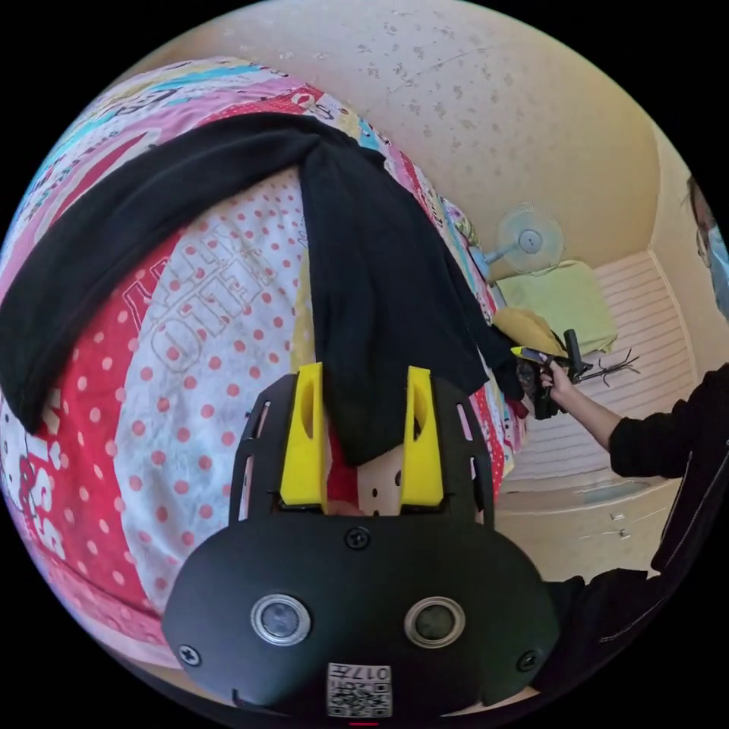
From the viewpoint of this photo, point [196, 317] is 126 mm away.
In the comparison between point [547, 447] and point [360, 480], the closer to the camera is point [360, 480].
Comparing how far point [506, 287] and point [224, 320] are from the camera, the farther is point [506, 287].
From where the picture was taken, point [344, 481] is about 174 mm away.
